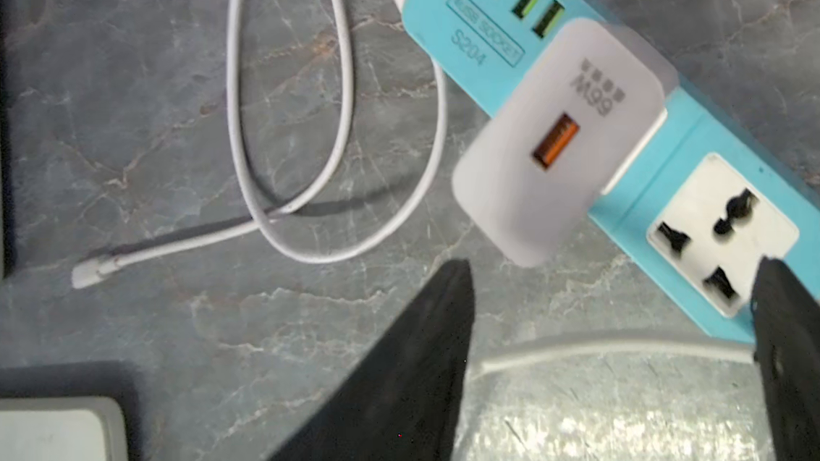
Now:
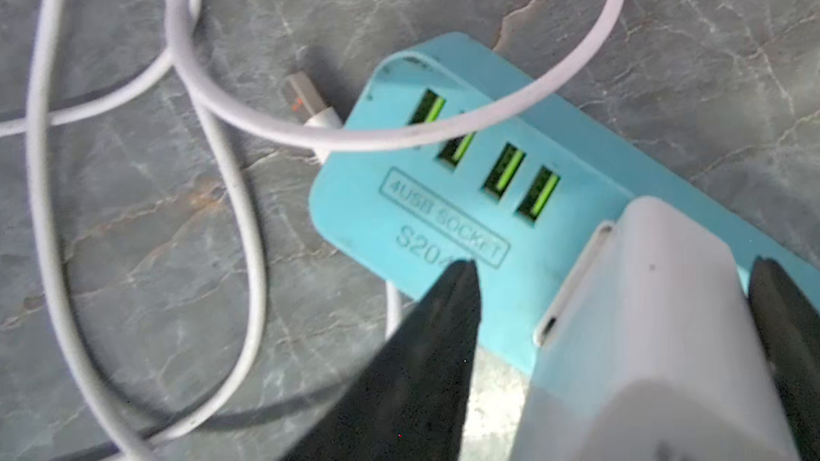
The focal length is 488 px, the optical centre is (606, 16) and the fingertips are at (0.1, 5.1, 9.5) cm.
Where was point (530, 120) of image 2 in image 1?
out of view
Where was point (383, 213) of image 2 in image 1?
[446, 19]
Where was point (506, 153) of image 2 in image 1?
out of view
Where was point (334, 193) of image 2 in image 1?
[416, 4]
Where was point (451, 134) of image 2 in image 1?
out of view
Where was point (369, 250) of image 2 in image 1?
[433, 44]
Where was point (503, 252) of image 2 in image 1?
[519, 56]
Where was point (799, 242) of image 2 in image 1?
[739, 123]
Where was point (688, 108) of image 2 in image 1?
[660, 10]
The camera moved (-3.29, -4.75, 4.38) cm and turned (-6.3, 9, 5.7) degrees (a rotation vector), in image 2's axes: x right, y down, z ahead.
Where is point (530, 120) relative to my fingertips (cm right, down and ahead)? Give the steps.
In image 1: out of view, so can't triangulate
Depth: about 11.7 cm
Right of the camera: about -1.8 cm
Down from the camera: about 2.3 cm
Offset = (right, down, depth) - fingertips = (-1.8, 2.3, 11.7) - (0.1, 5.1, 9.5) = (-1.9, -2.8, 2.2) cm
If I closed now, would that point be between the fingertips? no
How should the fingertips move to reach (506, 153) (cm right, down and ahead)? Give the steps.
In image 1: out of view, so can't triangulate
Depth: about 11.4 cm
Right of the camera: about -2.3 cm
Down from the camera: about 3.0 cm
Offset = (right, down, depth) - fingertips = (-2.3, 3.0, 11.4) - (0.1, 5.1, 9.5) = (-2.4, -2.1, 1.9) cm
If I closed now, would that point be between the fingertips? no
